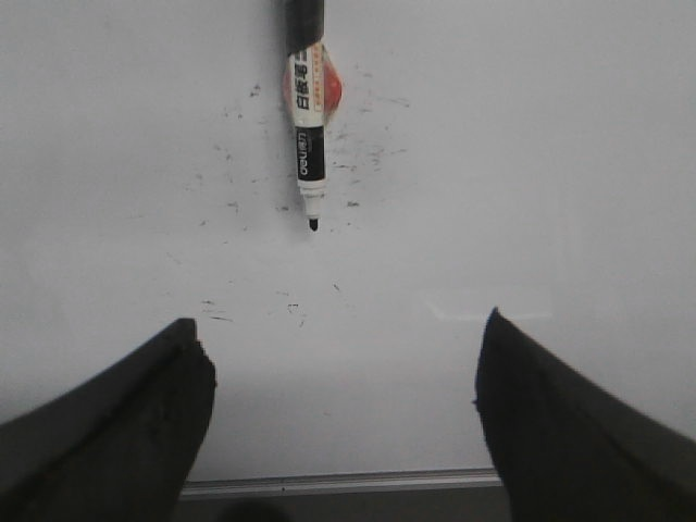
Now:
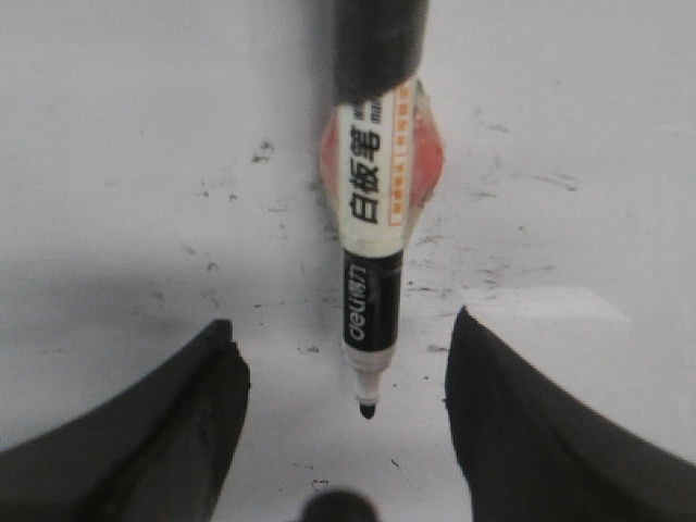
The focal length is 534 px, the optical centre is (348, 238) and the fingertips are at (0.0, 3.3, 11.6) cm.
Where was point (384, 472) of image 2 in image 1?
[330, 295]
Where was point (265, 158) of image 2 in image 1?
[256, 94]
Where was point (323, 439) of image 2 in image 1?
[293, 272]
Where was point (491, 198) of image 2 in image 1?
[369, 112]
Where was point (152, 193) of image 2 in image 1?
[199, 114]
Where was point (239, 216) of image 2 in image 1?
[243, 127]
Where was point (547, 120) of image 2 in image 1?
[390, 70]
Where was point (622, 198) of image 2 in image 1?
[433, 109]
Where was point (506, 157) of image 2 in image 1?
[374, 90]
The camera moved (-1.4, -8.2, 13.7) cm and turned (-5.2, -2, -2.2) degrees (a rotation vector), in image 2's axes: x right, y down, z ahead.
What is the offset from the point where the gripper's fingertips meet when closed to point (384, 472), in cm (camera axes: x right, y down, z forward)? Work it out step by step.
In image 1: (330, 295)
Lens distortion: small
Corrected for the turn = (330, 295) rotated by (5.2, 2, 2.2) degrees = (347, 246)
Shift in y = 246 - 472 = -226 px
Pixels from centre = 246 - 238 = 8 px
Depth = (focal length × move down - pixels from centre × move ahead) / shift = (534 × (-8.2) - 8 × 13.7) / (-226) = (-4378.8 - 109.6) / (-226) = -4488.4 / (-226) = 19.9 cm
Right of the camera = (x - centre x) × depth / focal length = (384 - 348) × 19.9 / 534 = 1.3 cm
Down from the camera = (y - centre y) × depth / focal length = (472 - 238) × 19.9 / 534 = 8.7 cm
From the fingertips = (right, down, depth) - fingertips = (1.3, 8.7, 19.9) - (0.0, 3.3, 11.6) = (1.3, 5.4, 8.3) cm
Between the fingers? no
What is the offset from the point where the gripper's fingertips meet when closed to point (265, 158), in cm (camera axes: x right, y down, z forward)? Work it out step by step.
In image 1: (256, 94)
Lens distortion: small
Corrected for the turn = (256, 94) rotated by (5.2, 2, 2.2) degrees = (279, 38)
Shift in y = 38 - 158 = -120 px
Pixels from centre = 38 - 238 = -200 px
Depth = (focal length × move down - pixels from centre × move ahead) / shift = (534 × (-8.2) - (-200) × 13.7) / (-120) = (-4378.8 - (-2740)) / (-120) = -1638.8 / (-120) = 13.7 cm
Right of the camera = (x - centre x) × depth / focal length = (265 - 348) × 13.7 / 534 = -2.1 cm
Down from the camera = (y - centre y) × depth / focal length = (158 - 238) × 13.7 / 534 = -2.1 cm
From the fingertips = (right, down, depth) - fingertips = (-2.1, -2.1, 13.7) - (0.0, 3.3, 11.6) = (-2.1, -5.4, 2.1) cm
Between the fingers? no
